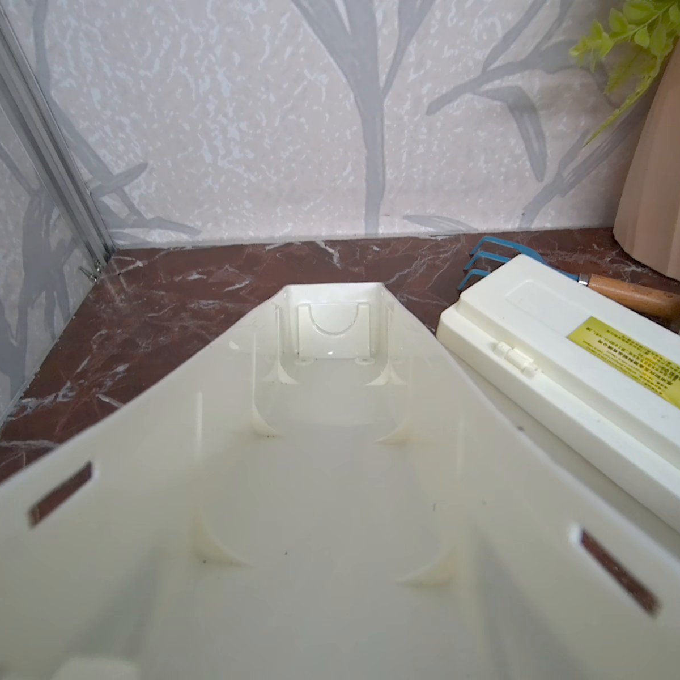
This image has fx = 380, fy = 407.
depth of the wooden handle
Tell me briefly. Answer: Approximately 356mm.
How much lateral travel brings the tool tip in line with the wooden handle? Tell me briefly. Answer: About 325mm right, I think.
